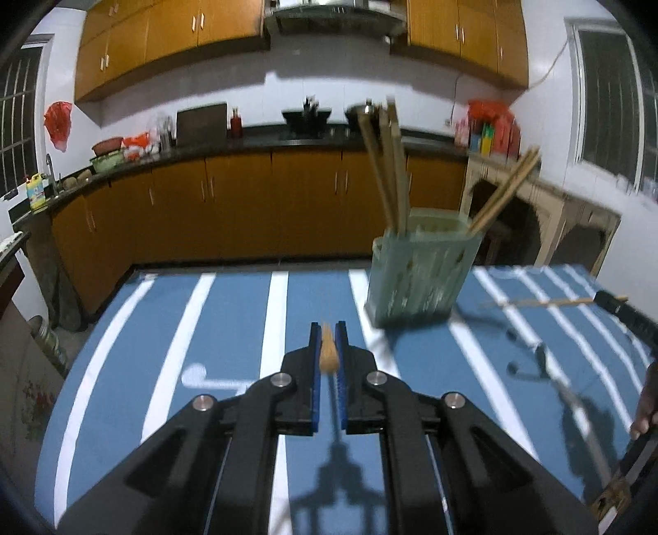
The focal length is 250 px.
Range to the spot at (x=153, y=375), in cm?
Close to 24.3 centimetres.

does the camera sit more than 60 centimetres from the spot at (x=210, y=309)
no

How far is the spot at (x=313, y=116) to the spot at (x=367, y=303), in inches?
It comes to 53.2 inches.

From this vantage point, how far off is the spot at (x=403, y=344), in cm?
Around 31.5 centimetres.

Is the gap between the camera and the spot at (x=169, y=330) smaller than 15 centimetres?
no

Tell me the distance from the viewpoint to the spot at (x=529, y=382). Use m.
Maybe 0.237 metres.

